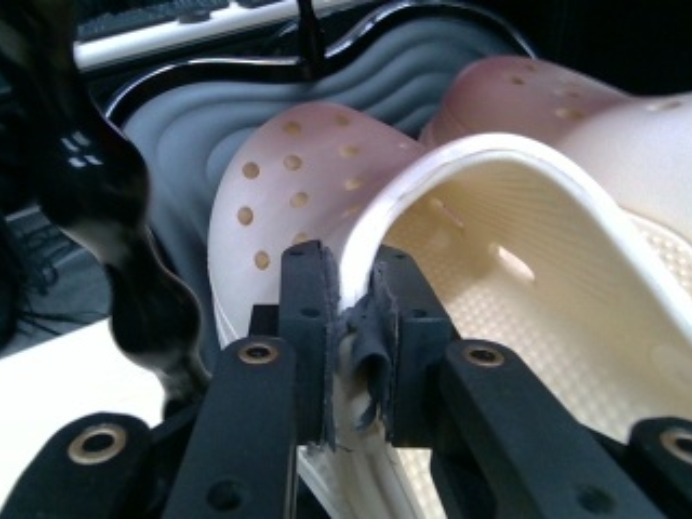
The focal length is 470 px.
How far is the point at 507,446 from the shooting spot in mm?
55

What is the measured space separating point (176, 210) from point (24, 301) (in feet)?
5.082

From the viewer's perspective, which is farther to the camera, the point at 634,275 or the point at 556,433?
the point at 634,275

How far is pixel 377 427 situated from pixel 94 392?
0.366 meters

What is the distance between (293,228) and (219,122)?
16.0cm

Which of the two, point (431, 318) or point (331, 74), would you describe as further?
point (331, 74)

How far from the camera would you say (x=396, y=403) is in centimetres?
7.7

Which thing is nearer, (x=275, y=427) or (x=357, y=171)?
(x=275, y=427)

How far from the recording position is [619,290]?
10.6cm

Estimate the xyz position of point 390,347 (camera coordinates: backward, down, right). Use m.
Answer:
(-0.079, 0.015, 0.007)

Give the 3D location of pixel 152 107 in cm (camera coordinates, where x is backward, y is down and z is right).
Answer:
(-26.6, -8.9, -11.4)

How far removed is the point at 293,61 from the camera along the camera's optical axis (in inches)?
11.30

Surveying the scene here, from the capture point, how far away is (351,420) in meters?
0.084

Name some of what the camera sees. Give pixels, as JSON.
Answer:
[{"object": "black tray leg", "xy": [107, 217]}]

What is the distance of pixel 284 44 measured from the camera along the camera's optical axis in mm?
299

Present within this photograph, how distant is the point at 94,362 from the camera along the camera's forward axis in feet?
1.298

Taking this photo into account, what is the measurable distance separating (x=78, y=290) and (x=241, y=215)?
5.339 ft

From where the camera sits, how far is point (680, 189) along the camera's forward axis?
136mm
